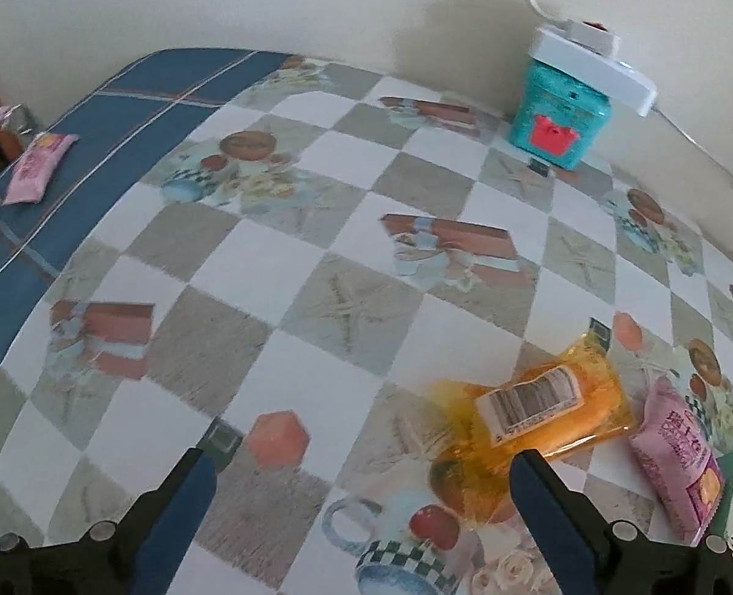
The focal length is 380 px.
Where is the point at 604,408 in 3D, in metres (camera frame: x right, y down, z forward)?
(0.123, 0.053, 0.158)

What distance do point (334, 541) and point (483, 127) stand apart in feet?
1.220

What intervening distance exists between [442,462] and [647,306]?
217 millimetres

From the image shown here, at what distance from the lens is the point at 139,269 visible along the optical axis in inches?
8.77

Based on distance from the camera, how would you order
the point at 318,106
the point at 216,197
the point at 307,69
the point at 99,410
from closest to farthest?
1. the point at 99,410
2. the point at 216,197
3. the point at 318,106
4. the point at 307,69

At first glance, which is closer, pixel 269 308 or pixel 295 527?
pixel 295 527

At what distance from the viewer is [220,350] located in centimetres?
19.8

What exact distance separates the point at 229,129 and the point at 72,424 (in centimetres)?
27.6

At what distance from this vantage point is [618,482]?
0.172 meters

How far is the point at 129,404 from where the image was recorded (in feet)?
0.577

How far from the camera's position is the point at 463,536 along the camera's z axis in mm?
156

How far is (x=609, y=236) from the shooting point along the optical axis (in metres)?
0.279

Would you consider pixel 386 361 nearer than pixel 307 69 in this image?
Yes

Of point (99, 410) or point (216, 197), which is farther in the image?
point (216, 197)

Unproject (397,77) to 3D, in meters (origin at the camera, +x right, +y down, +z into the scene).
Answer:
(0.036, -0.256, 0.379)

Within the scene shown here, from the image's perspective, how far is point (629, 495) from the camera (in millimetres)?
167

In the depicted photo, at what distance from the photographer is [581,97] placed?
25.4 centimetres

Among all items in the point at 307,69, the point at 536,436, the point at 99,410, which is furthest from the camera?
the point at 307,69

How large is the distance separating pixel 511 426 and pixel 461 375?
54 millimetres

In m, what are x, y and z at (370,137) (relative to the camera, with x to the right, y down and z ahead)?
(0.004, -0.141, 0.310)

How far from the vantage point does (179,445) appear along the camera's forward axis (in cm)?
16.8

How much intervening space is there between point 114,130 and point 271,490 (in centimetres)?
39.8

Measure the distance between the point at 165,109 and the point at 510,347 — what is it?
40.7cm
